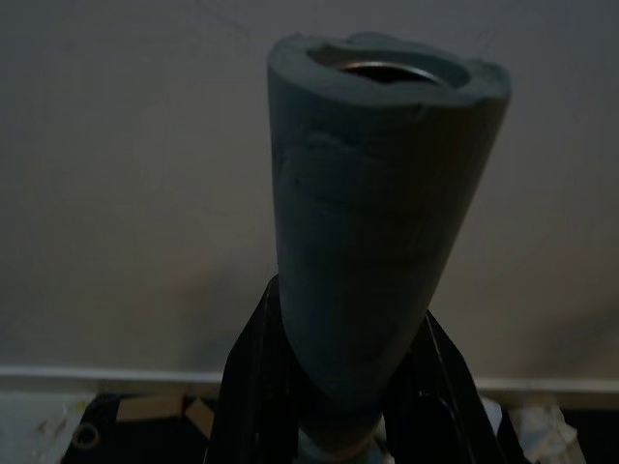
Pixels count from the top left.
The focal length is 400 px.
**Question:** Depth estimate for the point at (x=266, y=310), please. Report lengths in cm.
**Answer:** 7.4

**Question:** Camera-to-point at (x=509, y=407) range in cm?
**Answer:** 74.5

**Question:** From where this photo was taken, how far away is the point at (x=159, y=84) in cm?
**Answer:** 31.5

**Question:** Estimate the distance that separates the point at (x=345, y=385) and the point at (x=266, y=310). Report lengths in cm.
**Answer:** 1.9

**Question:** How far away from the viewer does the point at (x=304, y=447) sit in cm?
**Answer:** 8.4

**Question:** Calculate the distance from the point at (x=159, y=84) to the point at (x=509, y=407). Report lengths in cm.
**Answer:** 79.5

